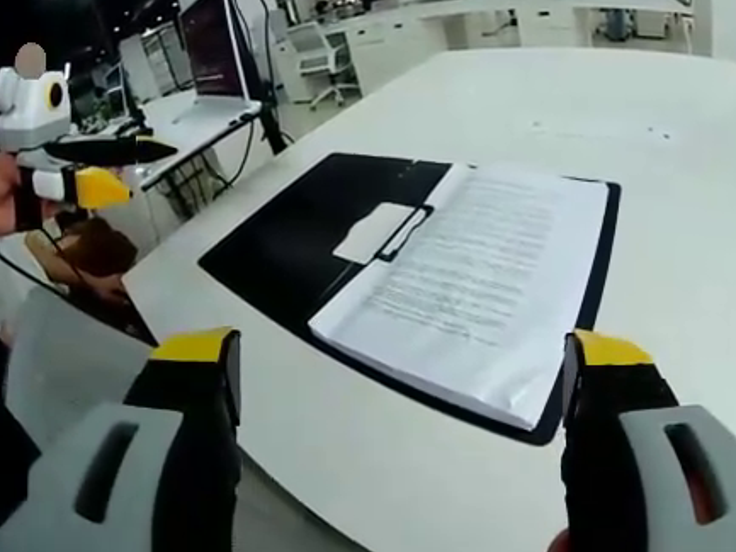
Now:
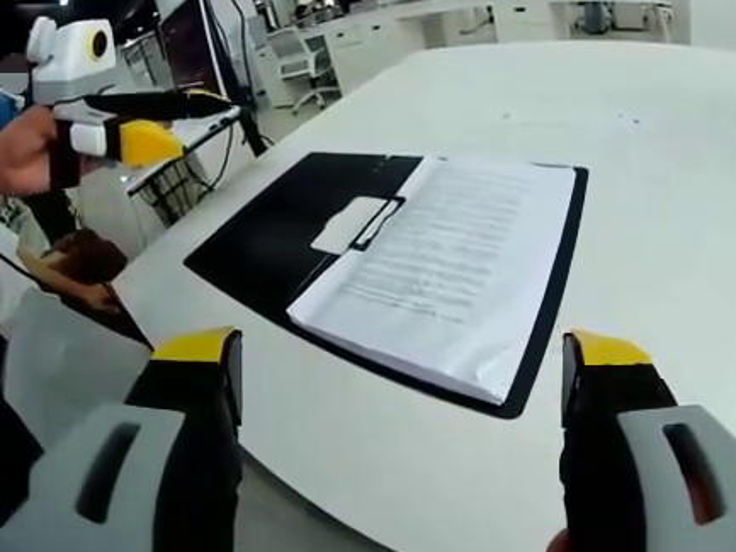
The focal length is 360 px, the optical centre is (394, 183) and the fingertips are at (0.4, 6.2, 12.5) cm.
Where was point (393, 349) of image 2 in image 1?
[422, 370]
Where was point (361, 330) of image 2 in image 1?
[388, 348]
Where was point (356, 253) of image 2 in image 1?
[381, 265]
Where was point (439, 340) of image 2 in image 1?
[472, 364]
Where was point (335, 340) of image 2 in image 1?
[361, 358]
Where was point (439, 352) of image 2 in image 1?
[472, 376]
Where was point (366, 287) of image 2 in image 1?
[392, 302]
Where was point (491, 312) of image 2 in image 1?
[525, 335]
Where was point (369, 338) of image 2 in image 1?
[397, 358]
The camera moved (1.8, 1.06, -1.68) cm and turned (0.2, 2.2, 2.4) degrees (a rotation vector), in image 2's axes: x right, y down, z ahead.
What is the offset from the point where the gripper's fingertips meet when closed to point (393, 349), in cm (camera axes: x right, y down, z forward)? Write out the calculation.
Match in image 1: (422, 370)
Lens distortion: too large to triangulate
Depth ≈ 26.1 cm
Right of the camera ≈ -0.1 cm
Down from the camera ≈ 13.0 cm
Offset = (right, down, depth) - fingertips = (-0.1, 13.0, 26.1) - (0.4, 6.2, 12.5) = (-0.5, 6.8, 13.6) cm
Would the fingertips close on that exact spot? no
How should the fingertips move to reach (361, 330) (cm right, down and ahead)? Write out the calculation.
Match in image 1: (388, 348)
Lens distortion: too large to triangulate
Depth ≈ 28.6 cm
Right of the camera ≈ -2.8 cm
Down from the camera ≈ 12.4 cm
Offset = (right, down, depth) - fingertips = (-2.8, 12.4, 28.6) - (0.4, 6.2, 12.5) = (-3.2, 6.2, 16.1) cm
Would the fingertips close on that exact spot? no
